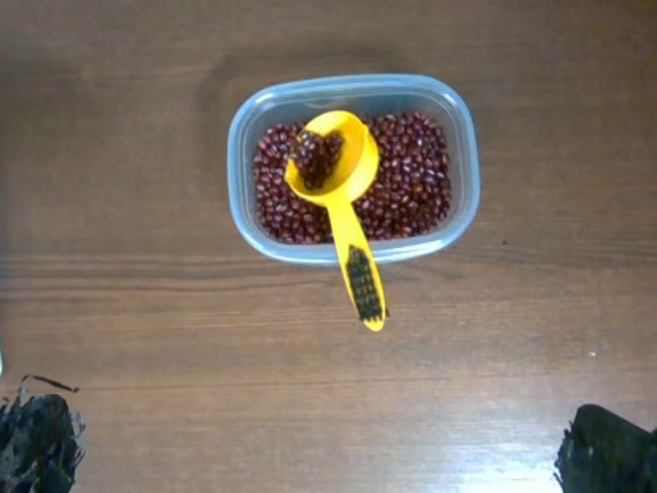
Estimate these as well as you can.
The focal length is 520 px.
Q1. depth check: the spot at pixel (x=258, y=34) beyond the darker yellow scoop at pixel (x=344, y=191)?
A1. Yes

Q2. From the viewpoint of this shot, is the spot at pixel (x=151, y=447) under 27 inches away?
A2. Yes

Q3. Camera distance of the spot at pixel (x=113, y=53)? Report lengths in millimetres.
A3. 418 millimetres

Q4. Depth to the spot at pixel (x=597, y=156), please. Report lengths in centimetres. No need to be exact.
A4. 41 centimetres

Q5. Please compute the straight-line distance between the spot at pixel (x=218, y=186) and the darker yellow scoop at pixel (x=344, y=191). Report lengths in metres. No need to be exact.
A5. 0.12 metres

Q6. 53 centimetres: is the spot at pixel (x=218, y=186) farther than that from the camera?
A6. No

